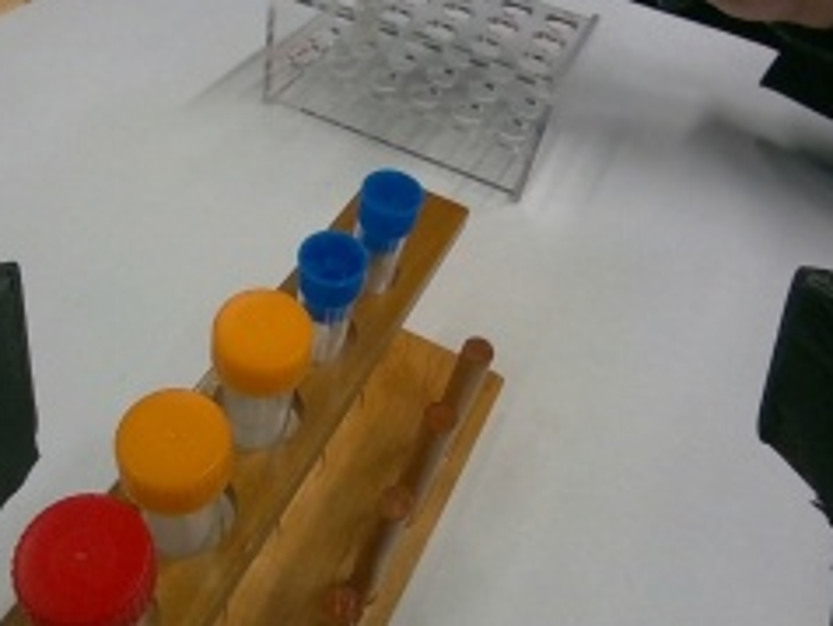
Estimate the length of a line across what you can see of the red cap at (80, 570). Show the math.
Actual size ≈ 2.1 cm
Endpoints: (15, 570), (155, 570)
Size in the image = 155 - 15 = 140 px
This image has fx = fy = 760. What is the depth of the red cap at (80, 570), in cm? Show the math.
Depth = focal length * actual size / size in the image = 760 * 2.1 / 140 = 11.4 cm
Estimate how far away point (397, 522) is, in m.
0.188
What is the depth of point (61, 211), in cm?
35.3
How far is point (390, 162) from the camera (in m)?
0.404
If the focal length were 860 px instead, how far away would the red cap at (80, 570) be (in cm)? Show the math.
Depth = focal length * actual size / size in the image = 860 * 2.1 / 140 = 12.9 cm
